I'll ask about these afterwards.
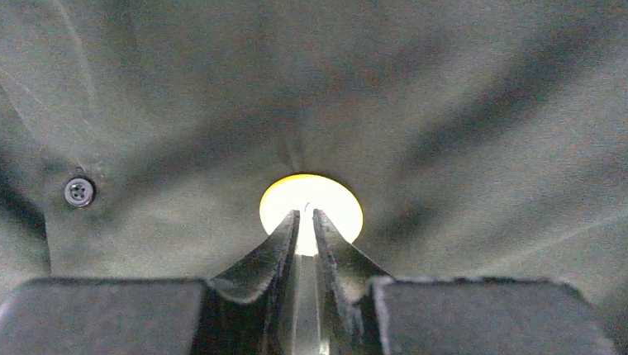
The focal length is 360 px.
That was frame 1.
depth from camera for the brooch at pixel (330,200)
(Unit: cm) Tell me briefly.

14.2 cm from the camera.

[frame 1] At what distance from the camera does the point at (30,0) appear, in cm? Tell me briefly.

11.5 cm or so.

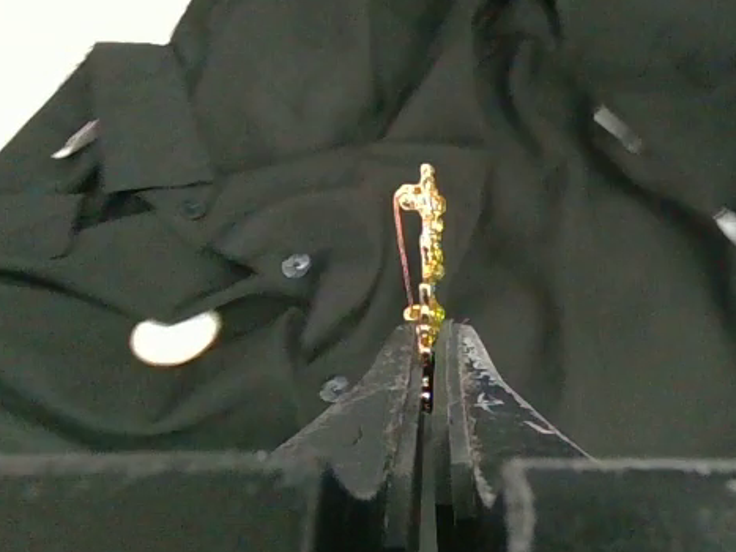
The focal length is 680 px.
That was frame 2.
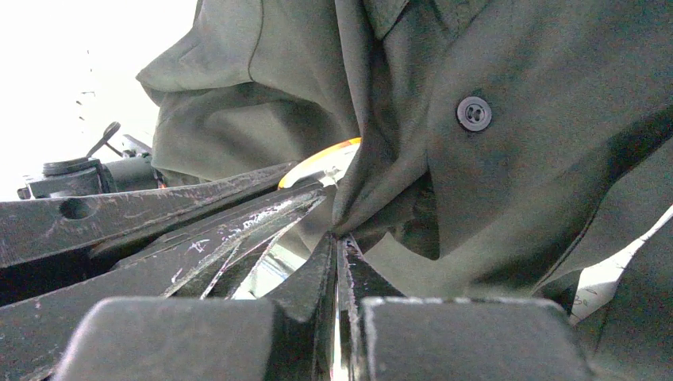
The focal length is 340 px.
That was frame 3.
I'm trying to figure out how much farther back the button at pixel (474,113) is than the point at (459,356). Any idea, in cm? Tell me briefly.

Approximately 9.0 cm.

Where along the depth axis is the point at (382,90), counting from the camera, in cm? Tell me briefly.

Approximately 15.5 cm.

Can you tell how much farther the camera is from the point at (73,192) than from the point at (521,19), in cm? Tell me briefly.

Estimated 26.2 cm.

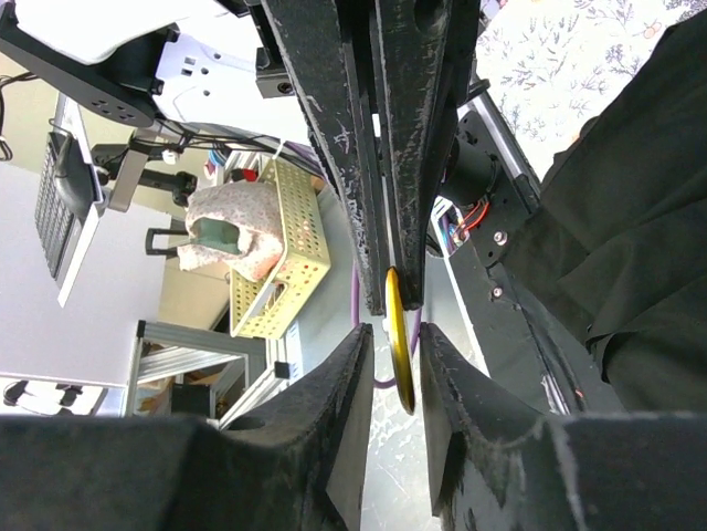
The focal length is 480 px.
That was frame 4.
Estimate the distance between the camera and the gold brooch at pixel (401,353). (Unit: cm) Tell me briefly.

About 12.4 cm.

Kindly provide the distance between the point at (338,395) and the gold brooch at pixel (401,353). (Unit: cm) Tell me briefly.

roughly 3.9 cm

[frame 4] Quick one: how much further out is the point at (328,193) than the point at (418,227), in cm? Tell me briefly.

71.8 cm farther.

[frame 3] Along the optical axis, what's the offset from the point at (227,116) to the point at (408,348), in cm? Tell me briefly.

About -25.8 cm.

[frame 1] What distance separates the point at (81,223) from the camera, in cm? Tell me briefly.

Somewhere near 15.5 cm.

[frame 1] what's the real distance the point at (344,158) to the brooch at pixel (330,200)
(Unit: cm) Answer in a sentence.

That's roughly 1.9 cm.

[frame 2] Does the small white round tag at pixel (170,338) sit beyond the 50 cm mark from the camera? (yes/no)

No.

